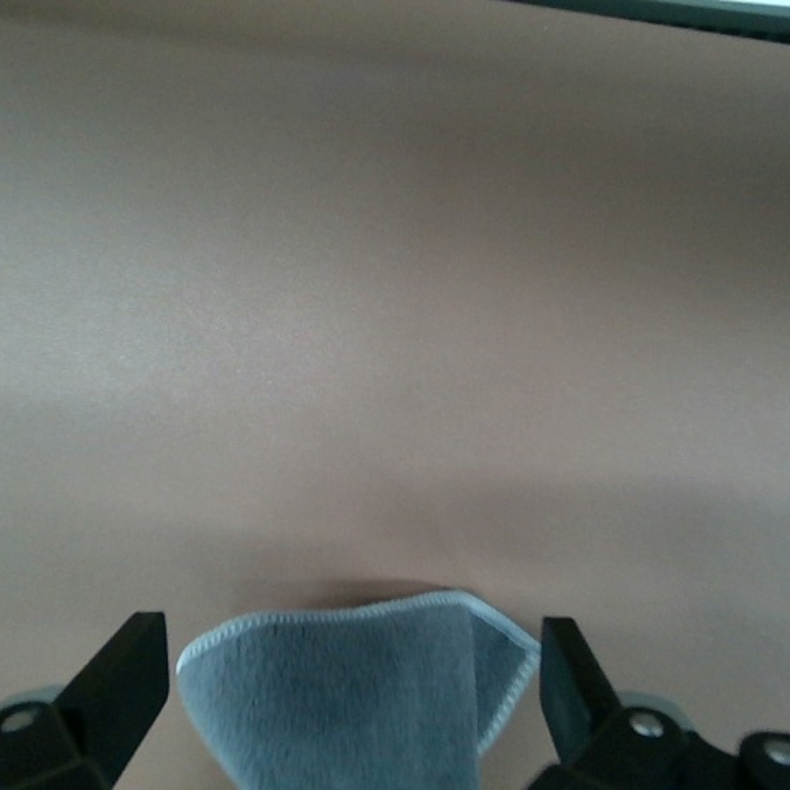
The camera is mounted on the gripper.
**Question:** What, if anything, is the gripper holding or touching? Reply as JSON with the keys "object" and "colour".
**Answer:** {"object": "cloth", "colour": "grey-blue"}

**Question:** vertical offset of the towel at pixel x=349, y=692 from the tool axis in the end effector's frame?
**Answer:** Down 4.4 cm.

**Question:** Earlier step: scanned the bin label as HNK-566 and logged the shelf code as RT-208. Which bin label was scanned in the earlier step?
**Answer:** HNK-566

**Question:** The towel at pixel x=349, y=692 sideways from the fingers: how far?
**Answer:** Left 0.6 cm.

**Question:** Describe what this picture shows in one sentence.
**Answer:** A folded grey-blue cloth with a stitched lighter edge sits between two black gripper fingers, in front of a plain beige-brown surface.

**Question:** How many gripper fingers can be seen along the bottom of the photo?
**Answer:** Two

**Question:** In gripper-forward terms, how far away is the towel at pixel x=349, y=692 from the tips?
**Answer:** 4.4 cm.

